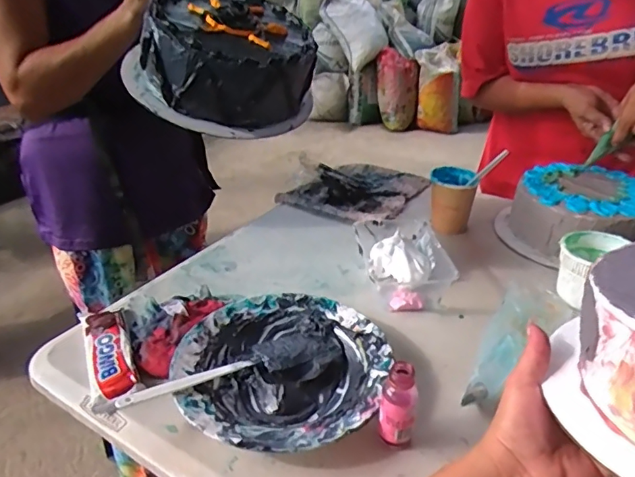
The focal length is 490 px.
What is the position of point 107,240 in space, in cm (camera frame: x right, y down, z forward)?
(-34.3, 0.3, 79.8)

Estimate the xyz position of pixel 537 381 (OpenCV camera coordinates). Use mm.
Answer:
(160, 104, 356)

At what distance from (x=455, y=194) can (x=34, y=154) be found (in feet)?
2.188

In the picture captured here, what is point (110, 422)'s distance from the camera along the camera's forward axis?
47.3 cm

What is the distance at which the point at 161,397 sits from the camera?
0.469 meters

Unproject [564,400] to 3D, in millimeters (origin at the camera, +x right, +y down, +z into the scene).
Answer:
(172, 113, 341)

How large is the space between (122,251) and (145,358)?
0.340m

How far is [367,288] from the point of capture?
2.200 feet

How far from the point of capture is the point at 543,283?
654 mm

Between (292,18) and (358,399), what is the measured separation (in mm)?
478

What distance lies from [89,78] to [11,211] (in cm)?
173.6

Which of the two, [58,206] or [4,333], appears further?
[4,333]

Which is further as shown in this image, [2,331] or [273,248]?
[2,331]

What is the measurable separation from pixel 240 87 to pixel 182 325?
27.7cm

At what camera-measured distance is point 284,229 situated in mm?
809

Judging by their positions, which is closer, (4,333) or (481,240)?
(481,240)

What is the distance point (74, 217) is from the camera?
799 mm

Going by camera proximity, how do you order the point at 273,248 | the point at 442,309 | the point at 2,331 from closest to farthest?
the point at 442,309 → the point at 273,248 → the point at 2,331

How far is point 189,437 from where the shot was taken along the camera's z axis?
45.2cm

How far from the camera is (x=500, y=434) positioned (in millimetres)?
347

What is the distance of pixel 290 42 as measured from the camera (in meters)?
0.598

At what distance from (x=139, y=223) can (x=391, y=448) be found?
1.849 ft

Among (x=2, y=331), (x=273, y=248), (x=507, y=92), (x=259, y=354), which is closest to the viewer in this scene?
(x=259, y=354)
